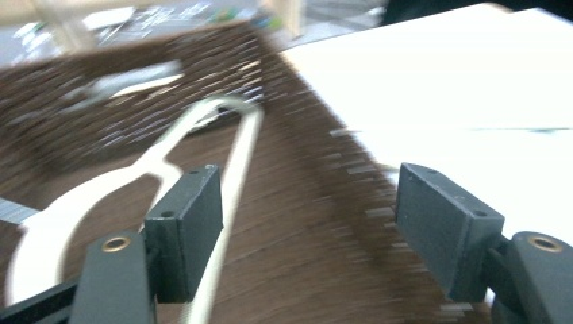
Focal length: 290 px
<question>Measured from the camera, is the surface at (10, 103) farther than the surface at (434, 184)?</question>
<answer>yes</answer>
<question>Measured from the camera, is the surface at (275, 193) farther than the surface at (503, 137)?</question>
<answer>no</answer>
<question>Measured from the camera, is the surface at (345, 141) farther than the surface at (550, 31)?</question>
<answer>no</answer>
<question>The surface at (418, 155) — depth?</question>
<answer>I'd say 33.3 cm.</answer>
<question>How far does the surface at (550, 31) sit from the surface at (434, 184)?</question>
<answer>The distance is about 64.4 cm.</answer>
